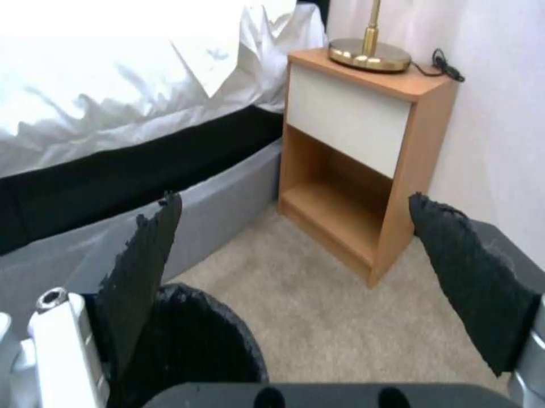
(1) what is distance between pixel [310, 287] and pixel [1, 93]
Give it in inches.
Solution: I'd say 28.5in.
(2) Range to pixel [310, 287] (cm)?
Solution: Depth: 80.7cm.
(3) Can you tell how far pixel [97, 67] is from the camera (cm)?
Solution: The camera is 50.9cm from pixel [97, 67].
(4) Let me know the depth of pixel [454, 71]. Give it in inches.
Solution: I'd estimate 29.2in.
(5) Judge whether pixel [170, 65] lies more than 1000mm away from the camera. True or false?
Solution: False.
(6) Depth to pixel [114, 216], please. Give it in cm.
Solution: It's 65.9cm away.
